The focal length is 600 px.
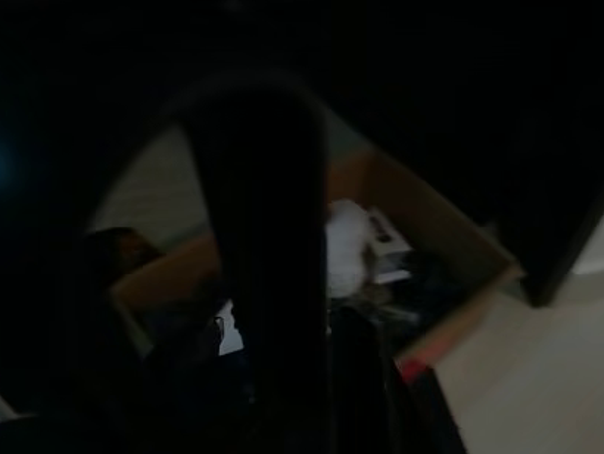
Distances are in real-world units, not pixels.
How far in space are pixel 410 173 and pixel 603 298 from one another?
37.0 cm

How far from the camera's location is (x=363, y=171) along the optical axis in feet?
2.93

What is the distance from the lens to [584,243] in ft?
2.61

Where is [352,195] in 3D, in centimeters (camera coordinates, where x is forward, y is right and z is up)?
(90.6, 7.7, 4.8)

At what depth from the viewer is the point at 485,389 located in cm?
81.4

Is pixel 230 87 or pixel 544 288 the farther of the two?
pixel 544 288

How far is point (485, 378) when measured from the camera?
825 mm

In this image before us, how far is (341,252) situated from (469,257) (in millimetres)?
174

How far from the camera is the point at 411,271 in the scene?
0.83m

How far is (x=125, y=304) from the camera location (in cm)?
74.6

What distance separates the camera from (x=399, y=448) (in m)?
0.07

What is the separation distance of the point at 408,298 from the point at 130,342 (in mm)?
770

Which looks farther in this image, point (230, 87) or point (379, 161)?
point (379, 161)

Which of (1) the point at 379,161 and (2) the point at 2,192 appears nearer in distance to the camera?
(2) the point at 2,192

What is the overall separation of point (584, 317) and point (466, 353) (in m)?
0.20

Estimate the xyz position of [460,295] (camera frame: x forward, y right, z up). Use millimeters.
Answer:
(822, 220, -95)

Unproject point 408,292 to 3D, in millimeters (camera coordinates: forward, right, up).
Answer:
(815, 147, -90)

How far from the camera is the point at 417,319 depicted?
0.79 metres

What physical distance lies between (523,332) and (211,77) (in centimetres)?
90.2

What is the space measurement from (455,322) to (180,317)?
0.35 meters

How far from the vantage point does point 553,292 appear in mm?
869
